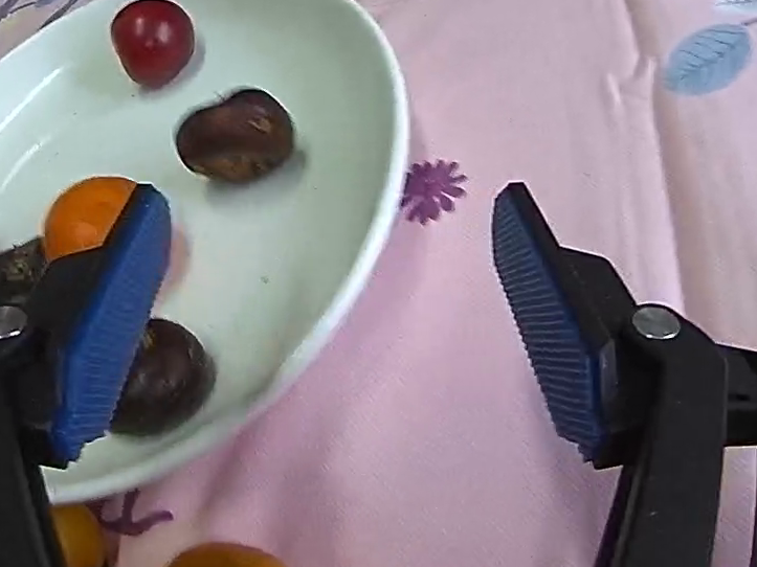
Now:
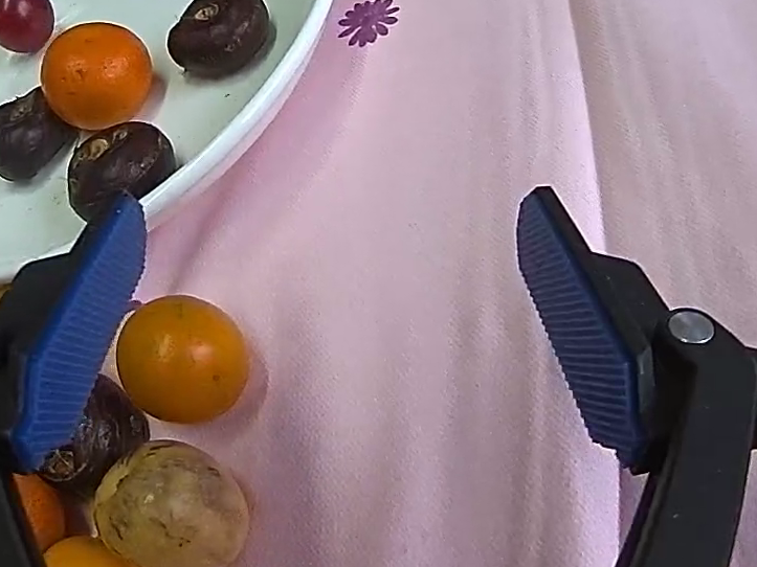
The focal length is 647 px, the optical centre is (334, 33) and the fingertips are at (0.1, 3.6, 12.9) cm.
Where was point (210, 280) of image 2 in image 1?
[263, 521]
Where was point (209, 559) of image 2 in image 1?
out of view
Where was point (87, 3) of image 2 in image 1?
[89, 114]
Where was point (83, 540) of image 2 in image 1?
out of view
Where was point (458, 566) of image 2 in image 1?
out of view
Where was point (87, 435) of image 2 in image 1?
out of view
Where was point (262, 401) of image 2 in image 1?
out of view
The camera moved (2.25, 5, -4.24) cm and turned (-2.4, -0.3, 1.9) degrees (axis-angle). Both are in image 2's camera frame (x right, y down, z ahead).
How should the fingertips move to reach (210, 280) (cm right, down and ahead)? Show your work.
Same point in image 1: (263, 521)
Lens distortion: too large to triangulate
Estimated depth ≈ 19.9 cm
Right of the camera ≈ -4.1 cm
Down from the camera ≈ 8.1 cm
From the fingertips = (right, down, depth) - fingertips = (-4.1, 8.1, 19.9) - (0.1, 3.6, 12.9) = (-4.2, 4.5, 7.0) cm
Would the fingertips close on that exact spot? no
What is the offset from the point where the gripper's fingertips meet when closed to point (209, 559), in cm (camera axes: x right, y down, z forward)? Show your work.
Same point in image 1: out of view, so can't triangulate
Estimated depth ≈ 11.2 cm
Right of the camera ≈ -2.9 cm
Down from the camera ≈ 12.3 cm
From the fingertips = (right, down, depth) - fingertips = (-2.9, 12.3, 11.2) - (0.1, 3.6, 12.9) = (-3.0, 8.7, -1.7) cm
Would the fingertips close on that exact spot? no
